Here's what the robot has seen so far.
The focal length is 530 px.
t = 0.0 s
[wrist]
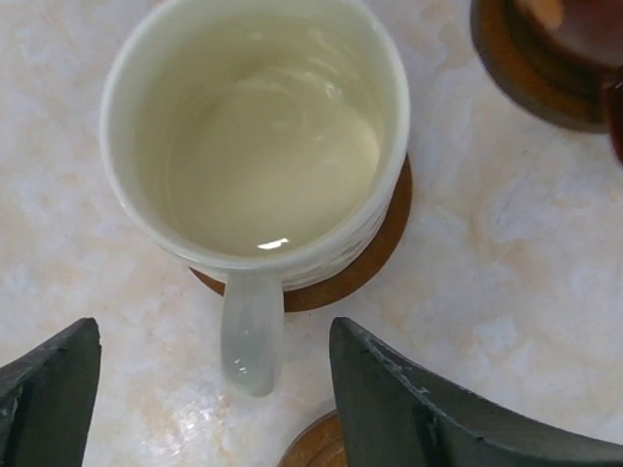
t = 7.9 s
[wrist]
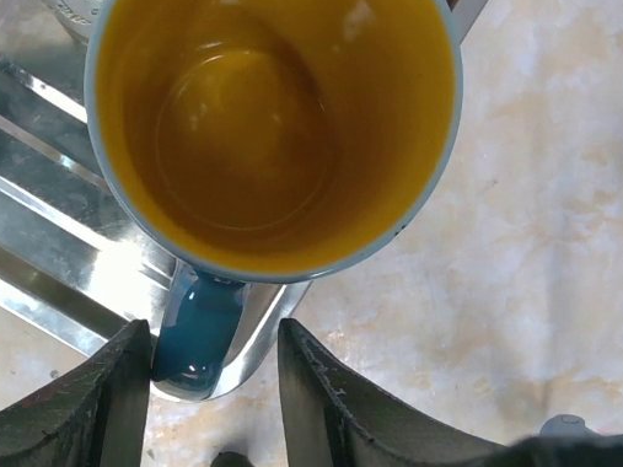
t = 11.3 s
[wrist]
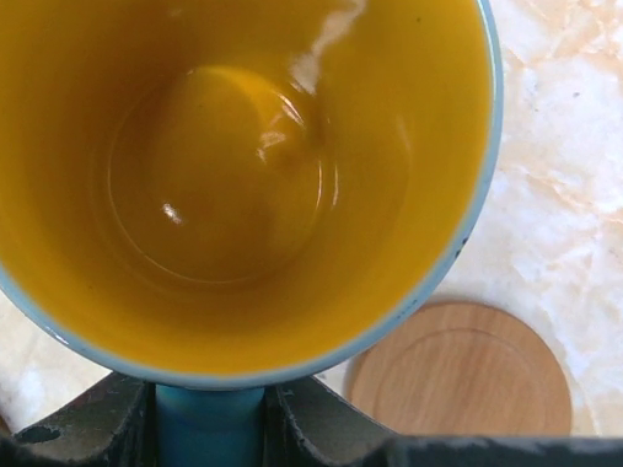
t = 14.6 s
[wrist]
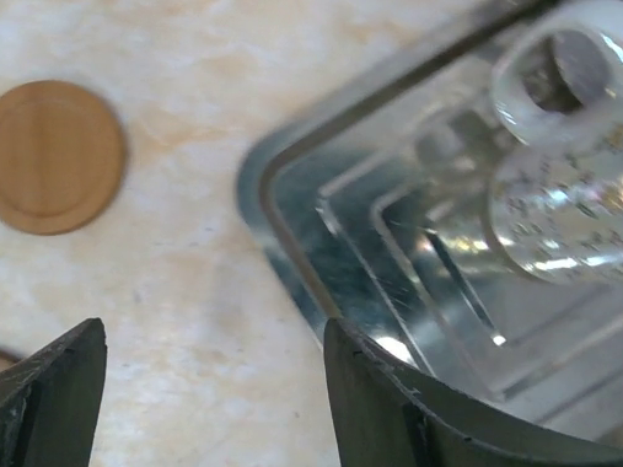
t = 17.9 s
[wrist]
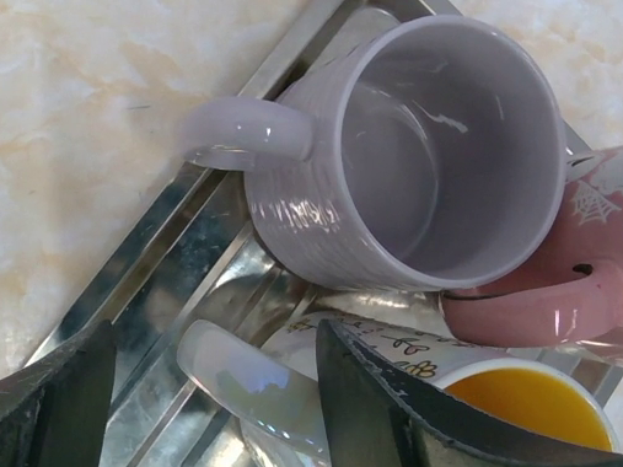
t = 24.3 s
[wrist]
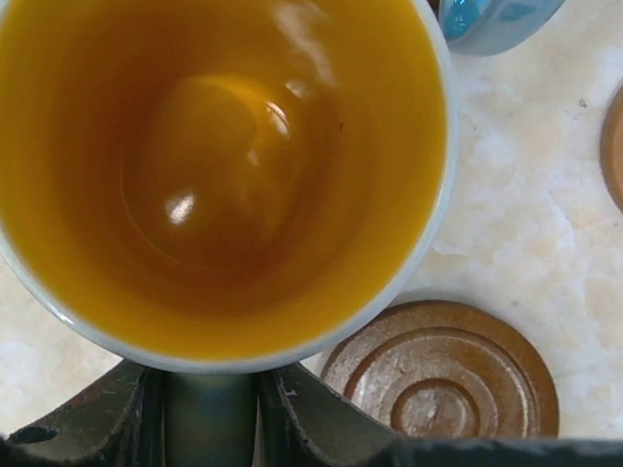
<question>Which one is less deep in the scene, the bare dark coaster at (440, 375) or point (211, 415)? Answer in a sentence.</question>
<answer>Looking at the bare dark coaster at (440, 375) and point (211, 415), what sits nearer the lens is point (211, 415).</answer>
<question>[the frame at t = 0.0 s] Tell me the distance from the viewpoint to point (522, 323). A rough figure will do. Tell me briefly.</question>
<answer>Point (522, 323) is at a depth of 23cm.</answer>
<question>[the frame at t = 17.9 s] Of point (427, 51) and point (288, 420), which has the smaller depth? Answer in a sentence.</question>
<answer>Looking at point (427, 51) and point (288, 420), the camera sits closer to point (288, 420).</answer>
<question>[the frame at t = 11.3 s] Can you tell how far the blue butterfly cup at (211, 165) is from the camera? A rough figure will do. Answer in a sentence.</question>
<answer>Relative to the camera, the blue butterfly cup at (211, 165) sits at a depth of 15cm.</answer>
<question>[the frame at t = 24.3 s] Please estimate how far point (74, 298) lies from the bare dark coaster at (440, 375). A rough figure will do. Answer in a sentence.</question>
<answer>The vector from point (74, 298) to the bare dark coaster at (440, 375) has a length of 19cm.</answer>
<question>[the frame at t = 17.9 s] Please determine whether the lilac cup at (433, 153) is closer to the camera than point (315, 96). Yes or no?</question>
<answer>No.</answer>
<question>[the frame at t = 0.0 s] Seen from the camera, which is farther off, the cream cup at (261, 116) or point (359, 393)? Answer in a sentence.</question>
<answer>Of the cream cup at (261, 116) and point (359, 393), the more distant from the viewpoint is the cream cup at (261, 116).</answer>
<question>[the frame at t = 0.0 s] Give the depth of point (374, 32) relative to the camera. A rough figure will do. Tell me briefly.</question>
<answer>Point (374, 32) sits 15cm from the camera.</answer>
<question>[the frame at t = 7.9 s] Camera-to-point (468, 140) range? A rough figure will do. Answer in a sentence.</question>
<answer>The distance from the camera to point (468, 140) comes out to 25cm.</answer>
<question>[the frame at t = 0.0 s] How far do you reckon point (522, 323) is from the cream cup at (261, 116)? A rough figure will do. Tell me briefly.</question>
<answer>Point (522, 323) and the cream cup at (261, 116) are 14cm apart.</answer>
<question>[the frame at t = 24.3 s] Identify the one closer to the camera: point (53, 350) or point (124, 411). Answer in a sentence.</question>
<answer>Checking point (53, 350) against point (124, 411), the one with less depth is point (124, 411).</answer>
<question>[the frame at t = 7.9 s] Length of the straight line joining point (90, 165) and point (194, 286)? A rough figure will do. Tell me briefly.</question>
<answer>Point (90, 165) and point (194, 286) sit about 12cm from each other.</answer>
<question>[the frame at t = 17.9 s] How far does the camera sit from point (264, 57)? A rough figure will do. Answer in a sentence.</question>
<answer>From where the picture was taken, point (264, 57) is about 25cm away.</answer>
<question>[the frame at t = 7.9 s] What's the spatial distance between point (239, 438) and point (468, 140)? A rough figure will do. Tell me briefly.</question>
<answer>The straight-line distance between point (239, 438) and point (468, 140) is 17cm.</answer>
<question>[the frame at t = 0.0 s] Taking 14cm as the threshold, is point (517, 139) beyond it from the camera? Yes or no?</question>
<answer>Yes.</answer>
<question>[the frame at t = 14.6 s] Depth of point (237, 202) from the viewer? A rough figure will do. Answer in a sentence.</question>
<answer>Seen from the camera, point (237, 202) lies at a depth of 30cm.</answer>
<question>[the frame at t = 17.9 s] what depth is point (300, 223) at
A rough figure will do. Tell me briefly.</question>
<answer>Along the camera's viewing axis, point (300, 223) is 20cm out.</answer>
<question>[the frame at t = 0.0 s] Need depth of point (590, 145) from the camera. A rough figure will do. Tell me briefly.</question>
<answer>Point (590, 145) sits 24cm from the camera.</answer>
